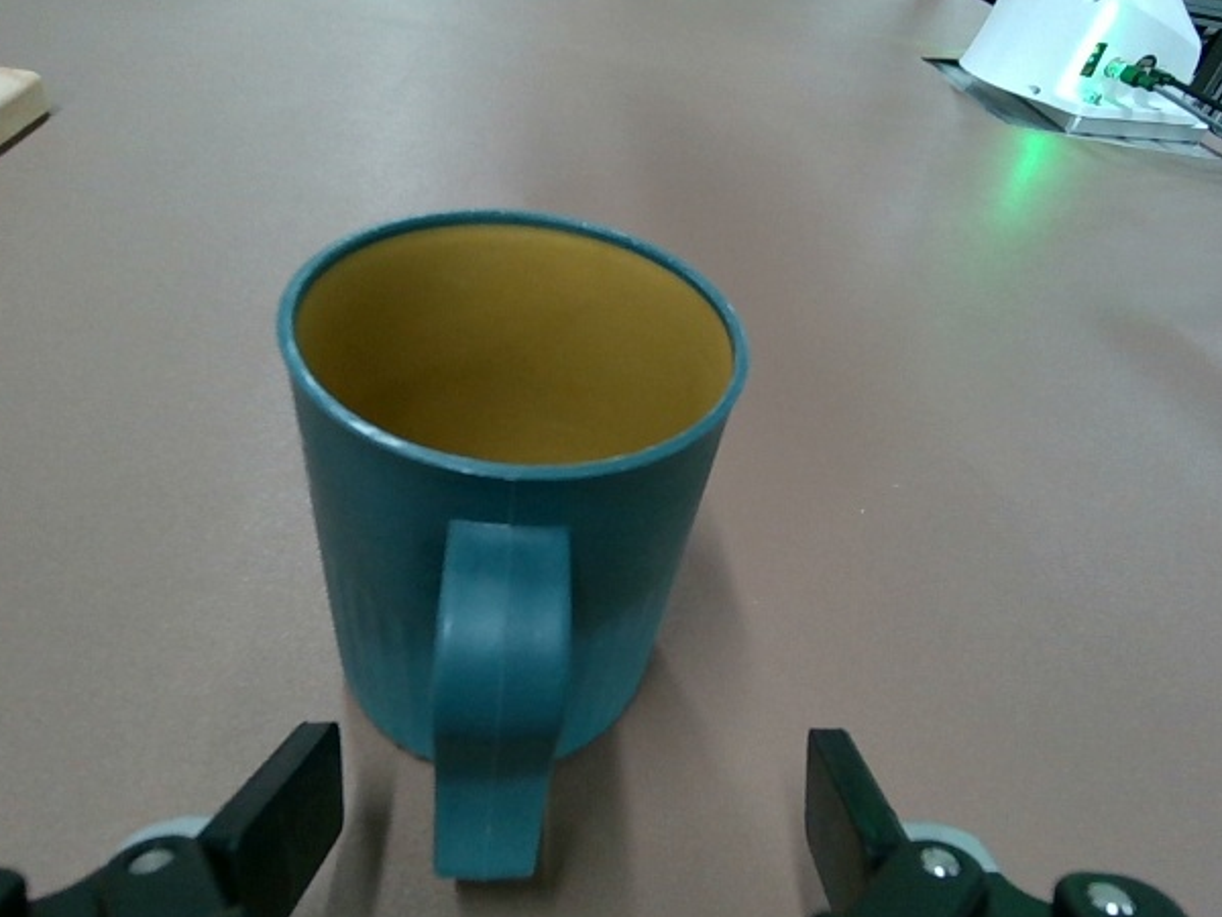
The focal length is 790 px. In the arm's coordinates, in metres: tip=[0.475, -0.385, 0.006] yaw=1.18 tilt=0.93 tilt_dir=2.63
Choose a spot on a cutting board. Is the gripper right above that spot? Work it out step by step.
Cutting board: at (7, 98)
Where the gripper would land: (578, 741)
Error right in the image: about -0.265 m
Error up in the image: about 0.286 m
Image right, in the arm's axes = (cos(yaw), sin(yaw)) = (cos(1.18), sin(1.18)) = (0.381, 0.925)
Image up, in the arm's axes = (-sin(yaw), cos(yaw)) = (-0.925, 0.381)
Move = error right * image right + error up * image up = -0.265 * (0.381, 0.925) + 0.286 * (-0.925, 0.381) = (-0.366, -0.136) m
Target = tip + move = (0.475, -0.385) + (-0.366, -0.136) = (0.109, -0.521) m
Distance to move = sqrt((-0.366)^2 + (-0.136)^2) = 0.390 m
Lined up (within 0.02 m)? 0.390 >= 0.02, so no
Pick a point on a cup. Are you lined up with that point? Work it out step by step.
Cup: at (520, 382)
Where the gripper would land: (578, 741)
Error right in the image: about -0.019 m
Error up in the image: about 0.065 m
Image right, in the arm's axes = (cos(yaw), sin(yaw)) = (cos(1.18), sin(1.18)) = (0.381, 0.925)
Image up, in the arm's axes = (-sin(yaw), cos(yaw)) = (-0.925, 0.381)
Move = error right * image right + error up * image up = -0.019 * (0.381, 0.925) + 0.065 * (-0.925, 0.381) = (-0.067, 0.007) m
Target = tip + move = (0.475, -0.385) + (-0.067, 0.007) = (0.408, -0.378) m
Distance to move = sqrt((-0.067)^2 + 0.007^2) = 0.067 m
Lined up (within 0.02 m)? 0.067 >= 0.02, so no
